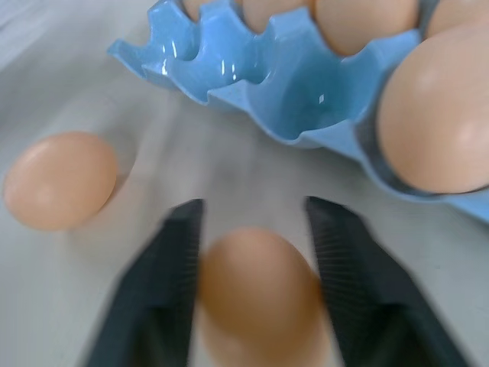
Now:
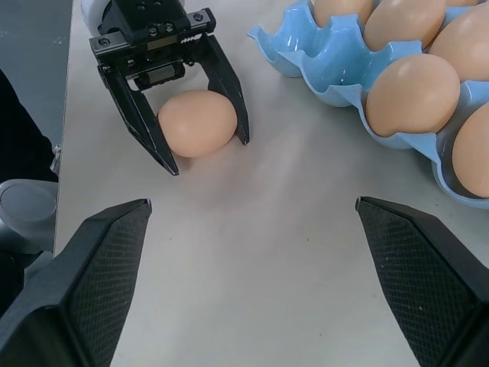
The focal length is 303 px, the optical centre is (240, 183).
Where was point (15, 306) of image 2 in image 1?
on the gripper
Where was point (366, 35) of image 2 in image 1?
[246, 16]
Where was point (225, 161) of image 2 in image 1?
[119, 218]
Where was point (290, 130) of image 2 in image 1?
[190, 155]
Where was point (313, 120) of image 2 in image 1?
[215, 135]
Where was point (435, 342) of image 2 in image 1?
on the gripper
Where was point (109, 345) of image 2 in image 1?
on the gripper
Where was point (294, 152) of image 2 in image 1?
[199, 183]
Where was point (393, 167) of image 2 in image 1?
[320, 168]
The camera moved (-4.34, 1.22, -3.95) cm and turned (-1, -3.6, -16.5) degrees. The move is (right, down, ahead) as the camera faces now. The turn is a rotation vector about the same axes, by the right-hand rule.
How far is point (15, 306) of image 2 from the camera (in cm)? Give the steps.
Same point in image 1: it moves with the camera, so can't triangulate
Estimated depth ≈ 5.4 cm
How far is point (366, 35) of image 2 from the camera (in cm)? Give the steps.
Same point in image 1: (246, 16)
Lens distortion: small
With the camera's turn undone = (246, 16) rotated by (1, 3.6, 16.5) degrees = (314, 19)
Disparity in x = 314 - 366 = -52 px
Pixels from centre = 314 - 240 = 74 px
Depth = (focal length * move right - pixels from centre * move ahead) / disparity = (303 * (-4.34) - 74 * (-3.95)) / (-52) = (-1315.02 - (-292.3)) / (-52) = -1022.72 / (-52) = 19.7 cm
